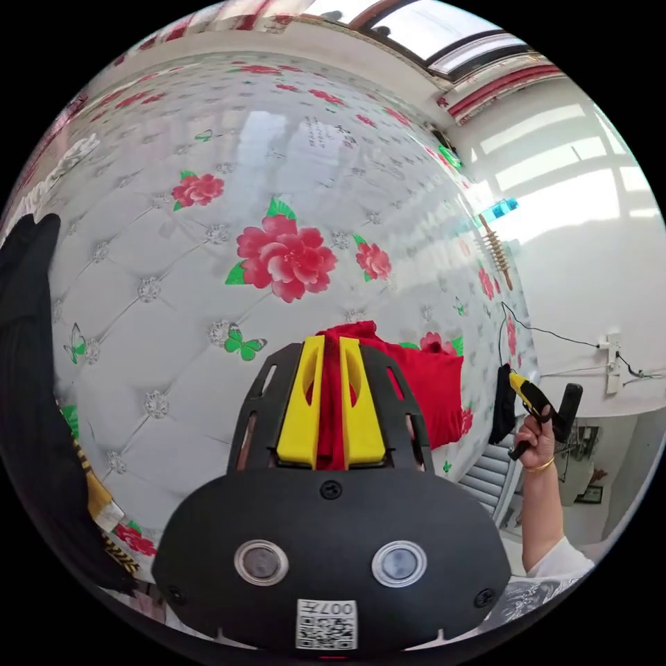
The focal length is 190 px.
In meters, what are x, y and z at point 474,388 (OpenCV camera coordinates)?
(0.385, 0.136, 0.451)

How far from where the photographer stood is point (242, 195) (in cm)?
22.3

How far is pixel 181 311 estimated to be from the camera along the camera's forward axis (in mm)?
181

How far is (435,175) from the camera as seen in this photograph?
1.819 feet

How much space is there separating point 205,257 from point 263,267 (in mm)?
77

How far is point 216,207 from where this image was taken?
204mm

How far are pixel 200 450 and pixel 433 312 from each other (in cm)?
46.7

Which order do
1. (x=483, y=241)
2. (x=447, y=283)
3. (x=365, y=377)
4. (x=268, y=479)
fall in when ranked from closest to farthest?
1. (x=268, y=479)
2. (x=365, y=377)
3. (x=447, y=283)
4. (x=483, y=241)

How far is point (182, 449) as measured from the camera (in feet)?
0.531

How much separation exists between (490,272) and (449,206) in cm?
32.2

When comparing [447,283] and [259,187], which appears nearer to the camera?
[259,187]

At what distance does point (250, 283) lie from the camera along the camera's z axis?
0.223 meters

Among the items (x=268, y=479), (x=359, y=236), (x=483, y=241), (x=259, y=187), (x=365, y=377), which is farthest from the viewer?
(x=483, y=241)

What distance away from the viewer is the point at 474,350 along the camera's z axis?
464 mm

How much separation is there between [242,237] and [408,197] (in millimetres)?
446

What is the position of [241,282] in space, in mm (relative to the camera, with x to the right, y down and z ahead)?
(-118, -71, 217)

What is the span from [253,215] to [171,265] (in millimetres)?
132

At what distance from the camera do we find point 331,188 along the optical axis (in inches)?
11.85

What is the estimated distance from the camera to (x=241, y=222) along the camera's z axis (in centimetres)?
22.2

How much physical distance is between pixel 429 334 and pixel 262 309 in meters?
0.314

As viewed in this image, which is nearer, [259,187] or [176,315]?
[176,315]

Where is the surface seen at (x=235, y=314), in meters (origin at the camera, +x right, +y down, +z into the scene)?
(-0.120, -0.029, 0.211)

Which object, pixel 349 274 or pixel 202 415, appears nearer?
pixel 202 415
